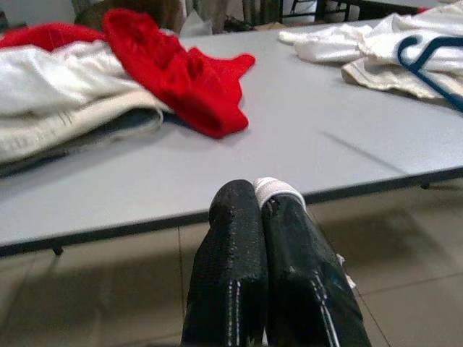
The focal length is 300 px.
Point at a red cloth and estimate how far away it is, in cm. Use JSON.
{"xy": [198, 84], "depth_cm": 36.6}
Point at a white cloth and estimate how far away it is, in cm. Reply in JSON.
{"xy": [367, 47], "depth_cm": 47.6}
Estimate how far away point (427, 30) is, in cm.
45.3
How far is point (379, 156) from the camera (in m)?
0.29
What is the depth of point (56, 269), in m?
0.96
